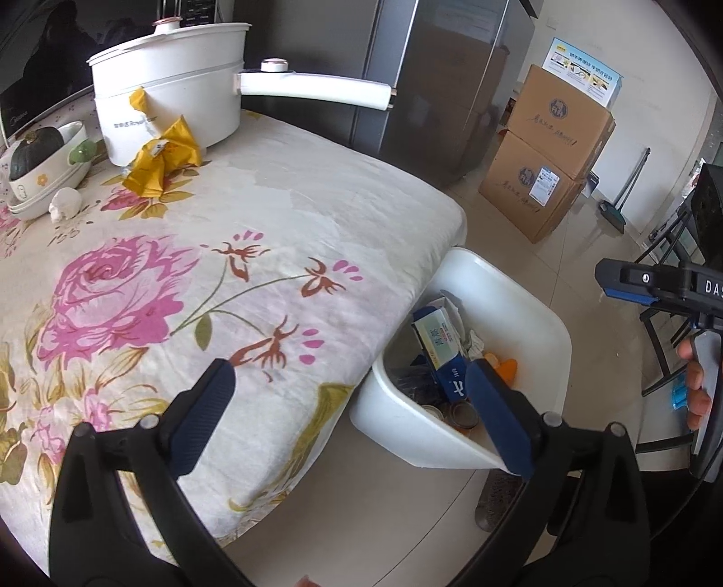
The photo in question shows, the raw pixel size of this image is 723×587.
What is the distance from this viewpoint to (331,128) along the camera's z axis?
50.2 centimetres

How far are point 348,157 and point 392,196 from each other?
9.4cm

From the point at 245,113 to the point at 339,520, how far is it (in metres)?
0.695

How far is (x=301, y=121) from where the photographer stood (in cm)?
54.7

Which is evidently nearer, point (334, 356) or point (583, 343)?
point (334, 356)

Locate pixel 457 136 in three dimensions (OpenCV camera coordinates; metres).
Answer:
(0.311, -0.425, 0.677)

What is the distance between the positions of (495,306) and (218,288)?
0.338 metres

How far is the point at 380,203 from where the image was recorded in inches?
11.00

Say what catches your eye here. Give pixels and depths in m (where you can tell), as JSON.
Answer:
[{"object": "white pot", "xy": [172, 81], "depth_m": 0.191}, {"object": "flowered tablecloth", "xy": [226, 271], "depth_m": 0.195}, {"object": "stacked bowls", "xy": [41, 181]}]

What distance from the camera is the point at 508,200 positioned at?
894 mm

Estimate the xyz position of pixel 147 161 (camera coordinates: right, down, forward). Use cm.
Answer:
(-21.0, -12.7, 21.1)

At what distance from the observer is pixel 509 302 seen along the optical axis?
32.7 centimetres

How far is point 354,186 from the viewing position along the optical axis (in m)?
0.292

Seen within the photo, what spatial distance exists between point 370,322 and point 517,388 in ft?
1.000

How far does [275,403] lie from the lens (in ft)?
0.469

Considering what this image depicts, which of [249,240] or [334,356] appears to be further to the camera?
[249,240]

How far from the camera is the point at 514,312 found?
0.331 metres

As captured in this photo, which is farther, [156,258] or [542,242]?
[542,242]
